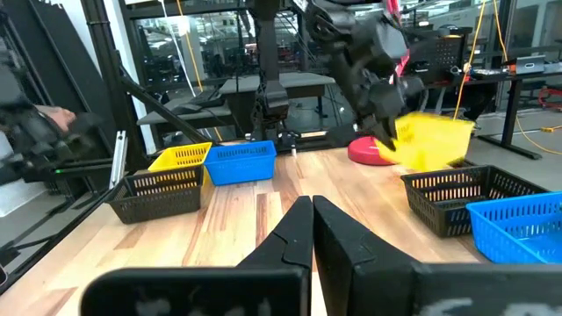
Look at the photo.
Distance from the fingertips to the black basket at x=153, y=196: 432 mm.
